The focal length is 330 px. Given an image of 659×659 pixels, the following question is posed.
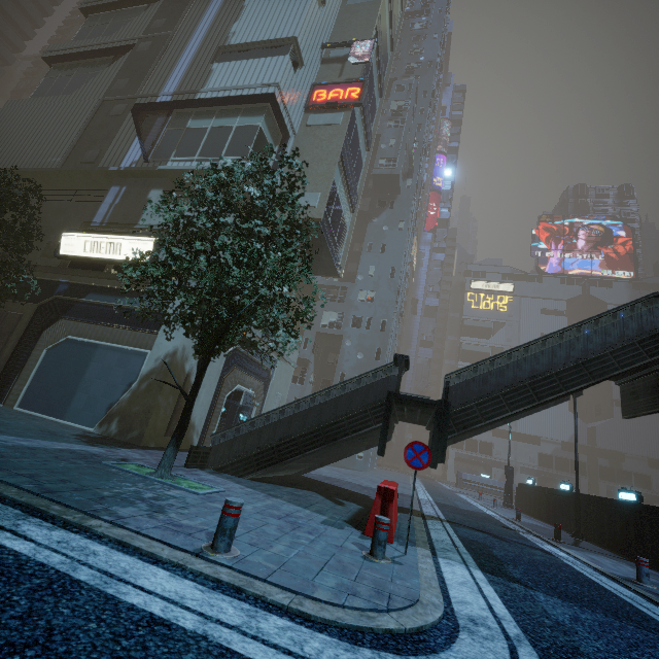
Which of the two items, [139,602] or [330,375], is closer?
[139,602]

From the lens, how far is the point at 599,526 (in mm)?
14477

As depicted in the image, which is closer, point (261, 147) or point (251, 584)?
point (251, 584)

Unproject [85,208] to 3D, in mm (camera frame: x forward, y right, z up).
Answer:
(16719, -12356, 6139)

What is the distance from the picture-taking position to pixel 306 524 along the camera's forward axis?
6.01m

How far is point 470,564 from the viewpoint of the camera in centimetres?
612

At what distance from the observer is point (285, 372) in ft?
73.8

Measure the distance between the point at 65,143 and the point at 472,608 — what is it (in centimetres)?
2703

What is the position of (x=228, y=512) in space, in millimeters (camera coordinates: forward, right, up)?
(3920, -1207, -2174)

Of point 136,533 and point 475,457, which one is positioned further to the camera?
point 475,457

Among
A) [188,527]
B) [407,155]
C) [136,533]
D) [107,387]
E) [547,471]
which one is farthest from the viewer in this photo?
[547,471]

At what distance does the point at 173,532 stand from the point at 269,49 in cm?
2362

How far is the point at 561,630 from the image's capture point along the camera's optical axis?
405cm

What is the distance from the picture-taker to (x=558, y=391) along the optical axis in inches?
335

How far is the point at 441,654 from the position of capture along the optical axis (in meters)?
2.91

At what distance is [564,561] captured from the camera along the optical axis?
867cm

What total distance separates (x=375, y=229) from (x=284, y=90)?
68.5 feet

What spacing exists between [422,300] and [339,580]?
234ft

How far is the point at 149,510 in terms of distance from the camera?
4746mm

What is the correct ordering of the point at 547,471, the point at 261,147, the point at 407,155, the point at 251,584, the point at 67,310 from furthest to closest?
the point at 547,471
the point at 407,155
the point at 261,147
the point at 67,310
the point at 251,584

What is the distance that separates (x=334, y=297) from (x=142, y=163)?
22.3 metres

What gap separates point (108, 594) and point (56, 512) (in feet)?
6.63

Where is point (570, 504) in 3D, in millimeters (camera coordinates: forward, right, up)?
(17219, 12618, -9121)
